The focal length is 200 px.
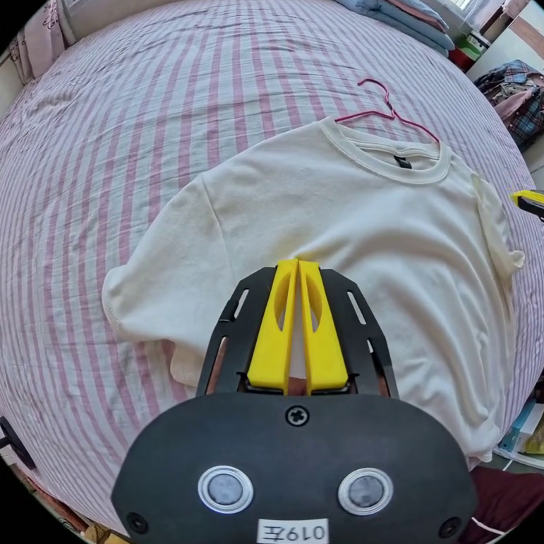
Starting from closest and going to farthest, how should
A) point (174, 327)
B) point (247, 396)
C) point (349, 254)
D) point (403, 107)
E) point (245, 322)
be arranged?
point (247, 396) → point (245, 322) → point (174, 327) → point (349, 254) → point (403, 107)

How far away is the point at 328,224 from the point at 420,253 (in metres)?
0.10

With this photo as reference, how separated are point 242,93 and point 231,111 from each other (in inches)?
1.42

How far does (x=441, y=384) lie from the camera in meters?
0.14

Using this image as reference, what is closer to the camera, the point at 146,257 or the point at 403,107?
the point at 146,257

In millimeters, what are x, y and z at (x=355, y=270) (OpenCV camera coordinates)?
(69, -1, 156)

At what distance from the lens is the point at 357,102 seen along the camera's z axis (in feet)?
0.61

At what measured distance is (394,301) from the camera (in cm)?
15.4

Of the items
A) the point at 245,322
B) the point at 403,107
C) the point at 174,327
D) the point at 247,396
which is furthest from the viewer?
the point at 403,107

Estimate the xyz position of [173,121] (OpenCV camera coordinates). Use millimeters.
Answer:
(-116, -166, 170)

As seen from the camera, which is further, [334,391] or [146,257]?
[146,257]

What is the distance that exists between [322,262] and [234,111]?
0.626 feet

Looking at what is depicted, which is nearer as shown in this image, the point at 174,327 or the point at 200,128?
the point at 174,327

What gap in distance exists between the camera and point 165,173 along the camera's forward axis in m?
0.17

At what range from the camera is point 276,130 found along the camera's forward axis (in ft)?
0.58

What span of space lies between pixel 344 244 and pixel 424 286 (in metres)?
0.09

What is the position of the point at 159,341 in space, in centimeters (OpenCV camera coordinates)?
(-9.4, 5.8, 14.7)

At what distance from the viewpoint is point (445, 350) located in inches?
5.87

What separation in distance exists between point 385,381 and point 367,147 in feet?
0.72

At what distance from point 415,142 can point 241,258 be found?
0.880 ft

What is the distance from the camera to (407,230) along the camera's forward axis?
16.3cm

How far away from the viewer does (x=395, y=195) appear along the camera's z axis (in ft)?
0.55

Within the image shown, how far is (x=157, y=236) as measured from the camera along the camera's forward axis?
0.477 feet
